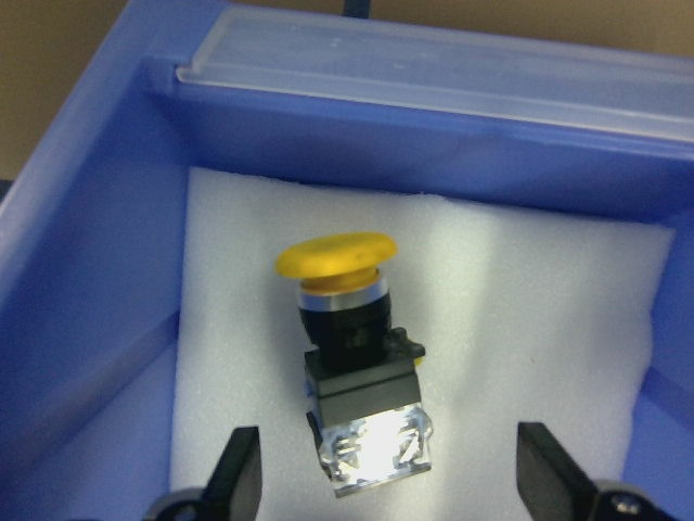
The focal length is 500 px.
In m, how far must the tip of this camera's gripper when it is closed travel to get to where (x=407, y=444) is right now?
0.011

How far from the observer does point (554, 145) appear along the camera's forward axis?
146 millimetres

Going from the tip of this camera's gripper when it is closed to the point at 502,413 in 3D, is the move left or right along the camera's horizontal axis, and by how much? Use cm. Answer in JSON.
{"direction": "right", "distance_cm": 4.8}

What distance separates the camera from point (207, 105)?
0.473 feet

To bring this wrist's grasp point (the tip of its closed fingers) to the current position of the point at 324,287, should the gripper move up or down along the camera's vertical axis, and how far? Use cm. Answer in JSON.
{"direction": "up", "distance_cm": 5.1}

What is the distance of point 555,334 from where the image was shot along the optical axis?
191mm

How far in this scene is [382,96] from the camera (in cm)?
14.0

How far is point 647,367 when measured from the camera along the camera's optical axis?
0.192 m

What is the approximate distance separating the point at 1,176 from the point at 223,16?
0.115m

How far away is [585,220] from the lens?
0.184 meters

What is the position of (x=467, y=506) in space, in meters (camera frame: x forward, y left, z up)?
(0.204, -0.047, -0.102)

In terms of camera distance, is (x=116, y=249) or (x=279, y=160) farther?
(x=279, y=160)

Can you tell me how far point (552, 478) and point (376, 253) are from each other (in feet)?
0.264

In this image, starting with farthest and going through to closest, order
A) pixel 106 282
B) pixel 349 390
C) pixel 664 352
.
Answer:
pixel 664 352 > pixel 349 390 > pixel 106 282

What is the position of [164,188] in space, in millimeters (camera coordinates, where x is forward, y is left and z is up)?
(161, 61, 22)

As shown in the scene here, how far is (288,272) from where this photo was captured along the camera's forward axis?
0.165 metres

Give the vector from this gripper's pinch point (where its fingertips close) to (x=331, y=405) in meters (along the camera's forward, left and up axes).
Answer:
(0.002, 0.018, 0.012)

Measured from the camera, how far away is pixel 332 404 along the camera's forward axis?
0.162 meters

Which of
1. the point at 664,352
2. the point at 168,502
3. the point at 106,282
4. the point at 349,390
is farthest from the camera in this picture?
the point at 664,352

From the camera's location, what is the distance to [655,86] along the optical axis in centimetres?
15.0

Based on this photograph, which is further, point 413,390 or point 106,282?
point 413,390

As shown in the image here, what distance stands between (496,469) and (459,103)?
5.69 inches

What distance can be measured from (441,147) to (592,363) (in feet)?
0.348

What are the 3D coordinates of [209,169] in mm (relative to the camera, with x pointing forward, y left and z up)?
(181, 52, 31)

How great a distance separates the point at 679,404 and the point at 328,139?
0.152 metres

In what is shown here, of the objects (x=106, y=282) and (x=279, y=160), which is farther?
(x=279, y=160)

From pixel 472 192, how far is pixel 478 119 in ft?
0.150
